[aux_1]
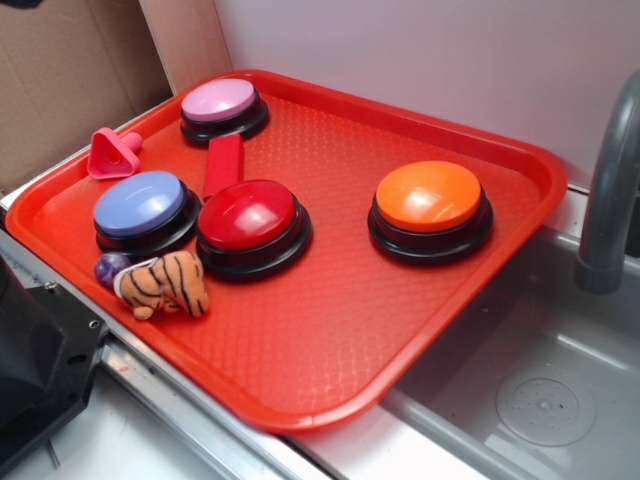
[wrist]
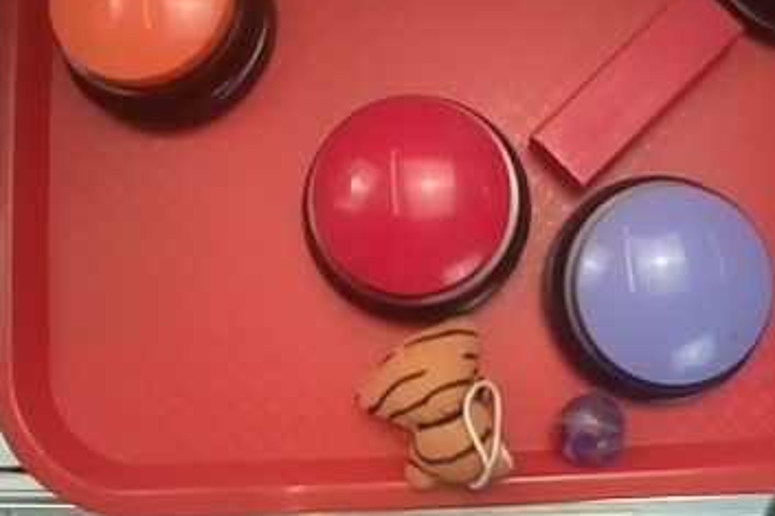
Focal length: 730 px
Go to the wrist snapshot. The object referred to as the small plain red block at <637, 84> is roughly 9 cm long.
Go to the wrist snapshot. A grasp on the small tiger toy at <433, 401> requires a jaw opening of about 4 cm.
